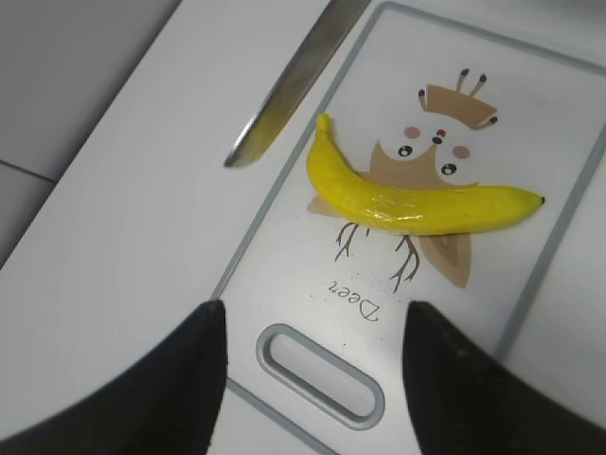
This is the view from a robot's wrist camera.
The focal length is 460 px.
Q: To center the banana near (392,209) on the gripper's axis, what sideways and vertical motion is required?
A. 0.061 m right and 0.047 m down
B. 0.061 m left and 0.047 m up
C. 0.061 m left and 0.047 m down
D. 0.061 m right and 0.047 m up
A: A. 0.061 m right and 0.047 m down
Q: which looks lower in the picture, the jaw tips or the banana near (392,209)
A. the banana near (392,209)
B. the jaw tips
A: B. the jaw tips
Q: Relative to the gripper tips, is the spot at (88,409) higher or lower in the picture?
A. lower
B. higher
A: A. lower
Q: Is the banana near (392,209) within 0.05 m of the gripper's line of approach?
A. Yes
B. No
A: B. No
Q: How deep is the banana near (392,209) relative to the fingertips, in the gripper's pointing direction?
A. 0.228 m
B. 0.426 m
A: A. 0.228 m
